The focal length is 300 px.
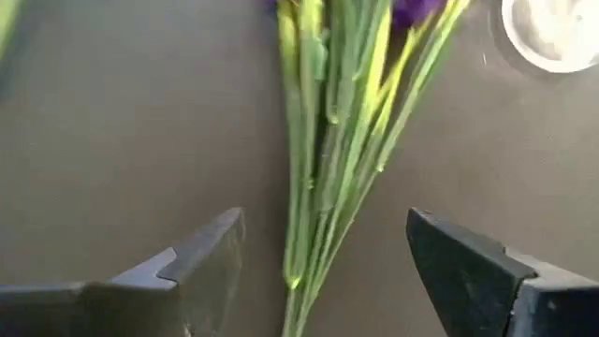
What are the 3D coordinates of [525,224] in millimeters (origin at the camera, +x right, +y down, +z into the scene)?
(100, 25, 137)

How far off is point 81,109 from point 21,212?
4.7 centimetres

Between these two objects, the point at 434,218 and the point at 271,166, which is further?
the point at 271,166

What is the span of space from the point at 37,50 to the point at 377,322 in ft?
0.595

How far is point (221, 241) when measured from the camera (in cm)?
8.0

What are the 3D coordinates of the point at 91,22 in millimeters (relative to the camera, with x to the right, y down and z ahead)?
(-88, -60, 124)

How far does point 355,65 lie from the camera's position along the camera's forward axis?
0.358ft

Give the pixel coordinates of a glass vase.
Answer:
[554, 34]

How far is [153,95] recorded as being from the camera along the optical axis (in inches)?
4.93

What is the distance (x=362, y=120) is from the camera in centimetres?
11.4

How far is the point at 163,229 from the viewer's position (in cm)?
12.5

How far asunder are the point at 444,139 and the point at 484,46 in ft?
0.154

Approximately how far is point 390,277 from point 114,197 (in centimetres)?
12.1

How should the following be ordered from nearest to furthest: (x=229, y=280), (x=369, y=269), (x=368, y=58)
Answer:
(x=229, y=280)
(x=368, y=58)
(x=369, y=269)

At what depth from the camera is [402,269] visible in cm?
13.2

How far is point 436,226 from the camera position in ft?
0.290

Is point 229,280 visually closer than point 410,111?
Yes

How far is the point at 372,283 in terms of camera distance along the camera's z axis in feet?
0.430
